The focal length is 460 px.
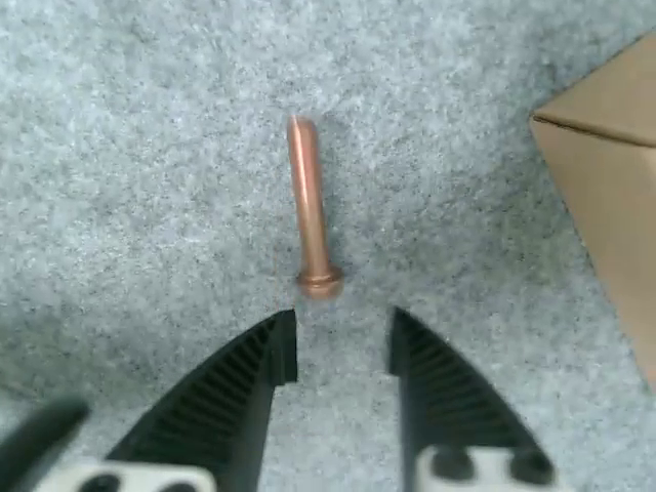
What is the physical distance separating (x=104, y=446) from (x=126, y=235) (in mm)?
114

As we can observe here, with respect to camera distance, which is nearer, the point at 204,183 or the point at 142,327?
the point at 204,183

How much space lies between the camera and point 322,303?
20.7 centimetres

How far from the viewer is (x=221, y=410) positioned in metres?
0.094

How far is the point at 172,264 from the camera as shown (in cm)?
19.1

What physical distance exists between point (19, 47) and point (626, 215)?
21.0 centimetres

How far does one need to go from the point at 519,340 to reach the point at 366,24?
6.39 inches

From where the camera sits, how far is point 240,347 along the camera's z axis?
115 millimetres

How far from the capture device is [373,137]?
0.589 feet

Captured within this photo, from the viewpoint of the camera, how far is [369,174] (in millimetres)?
185

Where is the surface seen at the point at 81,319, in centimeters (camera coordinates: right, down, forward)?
(-10.3, 3.1, 19.6)

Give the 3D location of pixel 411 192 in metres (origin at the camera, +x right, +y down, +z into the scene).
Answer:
(0.035, -0.022, 0.191)

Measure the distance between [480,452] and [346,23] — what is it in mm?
142

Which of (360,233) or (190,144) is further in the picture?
(360,233)

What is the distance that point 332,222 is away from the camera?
0.192 metres

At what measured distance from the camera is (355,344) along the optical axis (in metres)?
0.218

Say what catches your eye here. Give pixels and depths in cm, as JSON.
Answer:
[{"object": "box", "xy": [615, 186], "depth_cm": 15.1}, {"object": "copper bolt", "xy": [310, 204], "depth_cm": 18.0}]

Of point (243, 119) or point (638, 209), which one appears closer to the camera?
point (638, 209)
